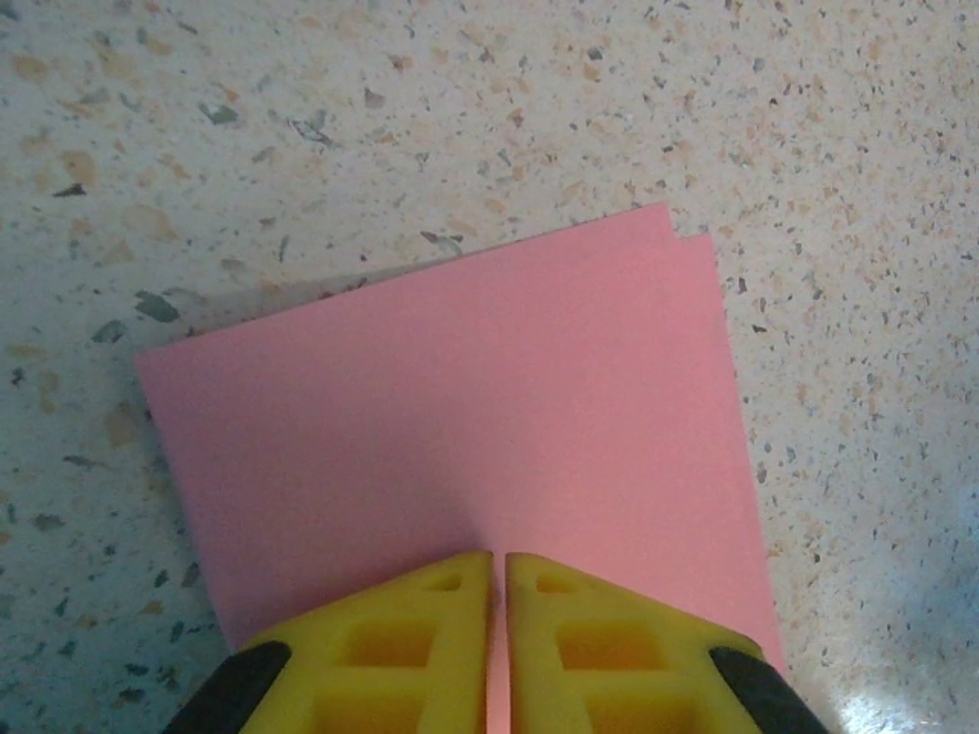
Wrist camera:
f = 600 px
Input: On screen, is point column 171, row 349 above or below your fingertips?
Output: above
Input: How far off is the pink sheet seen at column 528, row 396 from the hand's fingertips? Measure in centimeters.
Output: approx. 3.0 centimeters
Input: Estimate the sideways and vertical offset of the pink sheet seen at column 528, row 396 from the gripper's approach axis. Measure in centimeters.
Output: 0.5 centimeters to the right, then 2.4 centimeters up
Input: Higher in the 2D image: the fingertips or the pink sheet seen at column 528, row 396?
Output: the pink sheet seen at column 528, row 396
